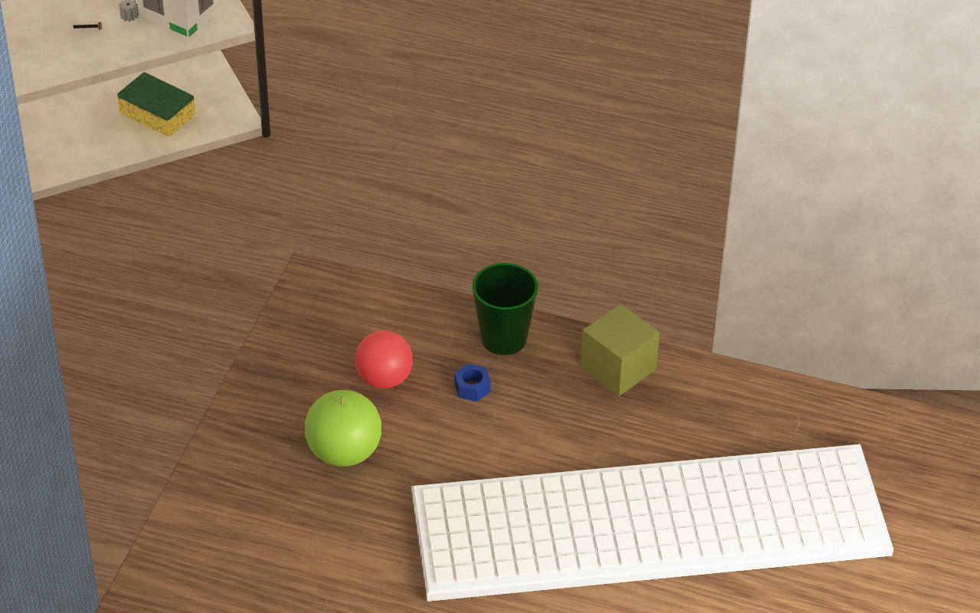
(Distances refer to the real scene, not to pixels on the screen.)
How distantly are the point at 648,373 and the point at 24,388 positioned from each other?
74.6 centimetres

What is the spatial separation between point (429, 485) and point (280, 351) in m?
0.24

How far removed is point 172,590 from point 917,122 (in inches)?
50.45

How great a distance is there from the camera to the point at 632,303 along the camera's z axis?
355.9 cm

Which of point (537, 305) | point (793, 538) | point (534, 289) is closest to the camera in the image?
point (793, 538)

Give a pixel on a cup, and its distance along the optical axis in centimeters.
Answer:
[504,306], 247.1 centimeters

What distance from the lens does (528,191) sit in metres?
3.72

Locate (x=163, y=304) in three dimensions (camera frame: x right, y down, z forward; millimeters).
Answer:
(-471, -3, 3545)

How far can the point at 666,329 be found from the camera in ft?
11.55

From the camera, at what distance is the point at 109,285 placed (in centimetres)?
357.2

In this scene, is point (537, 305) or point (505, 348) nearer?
point (505, 348)

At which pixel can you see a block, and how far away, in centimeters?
(619, 349), 239.0 centimeters

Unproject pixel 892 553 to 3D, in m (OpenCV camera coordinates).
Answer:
(0.373, 0.229, 2.277)

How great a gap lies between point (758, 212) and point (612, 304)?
41.0cm

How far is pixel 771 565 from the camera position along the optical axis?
2265 mm

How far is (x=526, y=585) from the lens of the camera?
2.24 metres

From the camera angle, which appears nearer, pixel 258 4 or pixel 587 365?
pixel 587 365

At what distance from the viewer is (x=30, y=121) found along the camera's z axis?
3.80m

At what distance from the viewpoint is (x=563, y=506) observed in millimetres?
2301
